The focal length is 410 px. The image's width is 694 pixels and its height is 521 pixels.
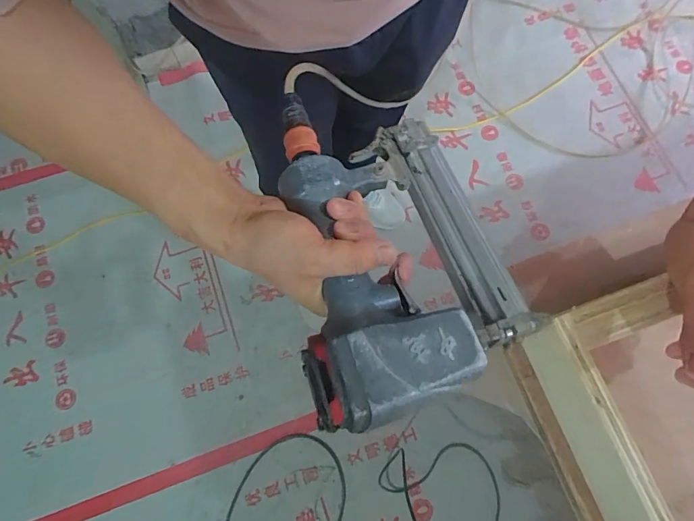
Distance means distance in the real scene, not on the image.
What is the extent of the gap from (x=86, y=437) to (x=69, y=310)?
0.327 metres

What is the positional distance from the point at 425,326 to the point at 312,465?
2.962ft

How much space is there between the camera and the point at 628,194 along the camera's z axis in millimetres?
1208

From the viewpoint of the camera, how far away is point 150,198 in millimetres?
281

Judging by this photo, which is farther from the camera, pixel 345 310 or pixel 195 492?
pixel 195 492

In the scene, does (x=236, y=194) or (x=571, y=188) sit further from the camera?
(x=571, y=188)

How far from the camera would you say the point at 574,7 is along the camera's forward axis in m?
1.361

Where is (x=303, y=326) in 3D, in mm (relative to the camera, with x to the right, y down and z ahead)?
(-117, 178, 1093)

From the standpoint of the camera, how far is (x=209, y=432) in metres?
1.027

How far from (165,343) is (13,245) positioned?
0.494 meters

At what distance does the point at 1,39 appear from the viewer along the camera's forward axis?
0.801ft

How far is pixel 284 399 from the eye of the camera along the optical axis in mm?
1041

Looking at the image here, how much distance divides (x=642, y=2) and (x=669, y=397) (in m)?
1.541

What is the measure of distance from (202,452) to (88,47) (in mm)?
992

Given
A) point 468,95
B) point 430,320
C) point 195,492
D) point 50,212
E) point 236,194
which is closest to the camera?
point 430,320

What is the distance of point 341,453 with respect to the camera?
1024 millimetres

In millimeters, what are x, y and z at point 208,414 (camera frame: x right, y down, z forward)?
(-351, 389, 1034)

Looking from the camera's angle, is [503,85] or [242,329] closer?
[242,329]

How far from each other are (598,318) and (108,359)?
1.128 meters

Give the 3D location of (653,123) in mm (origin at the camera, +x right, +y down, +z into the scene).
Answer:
(939, -421, 1253)

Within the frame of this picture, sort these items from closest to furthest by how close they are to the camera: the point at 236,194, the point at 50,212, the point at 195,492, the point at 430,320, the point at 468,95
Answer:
the point at 430,320, the point at 236,194, the point at 195,492, the point at 50,212, the point at 468,95

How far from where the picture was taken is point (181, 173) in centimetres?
28.7

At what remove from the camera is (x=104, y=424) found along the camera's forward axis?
1022 millimetres
